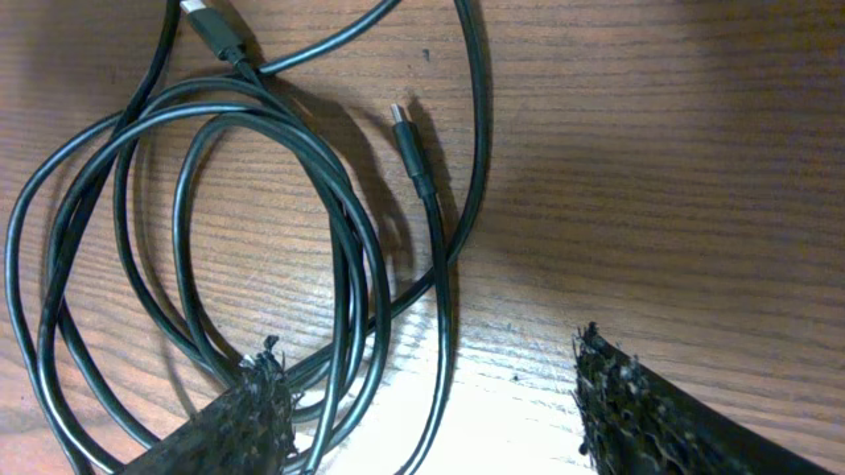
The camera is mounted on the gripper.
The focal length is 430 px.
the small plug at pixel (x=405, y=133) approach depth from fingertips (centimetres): 6.9
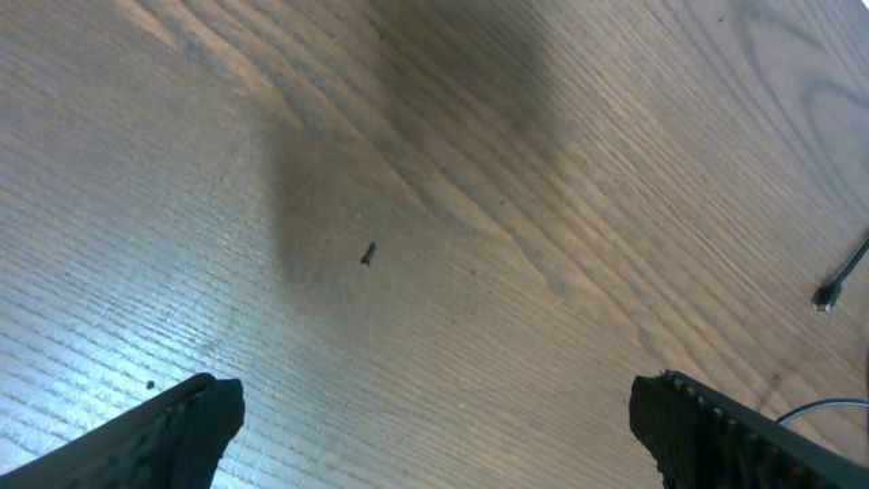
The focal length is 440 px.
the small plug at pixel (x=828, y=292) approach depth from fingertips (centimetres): 23.1
